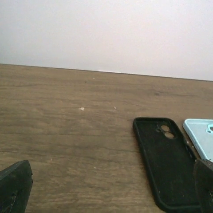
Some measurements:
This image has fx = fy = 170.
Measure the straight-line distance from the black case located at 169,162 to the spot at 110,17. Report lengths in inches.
13.7
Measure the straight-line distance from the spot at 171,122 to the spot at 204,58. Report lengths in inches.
11.8
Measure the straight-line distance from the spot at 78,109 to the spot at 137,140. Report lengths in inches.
4.7
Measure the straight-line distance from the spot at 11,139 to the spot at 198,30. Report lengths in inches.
19.1
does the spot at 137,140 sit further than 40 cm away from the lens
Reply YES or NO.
NO
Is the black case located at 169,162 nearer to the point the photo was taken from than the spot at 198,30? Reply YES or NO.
YES
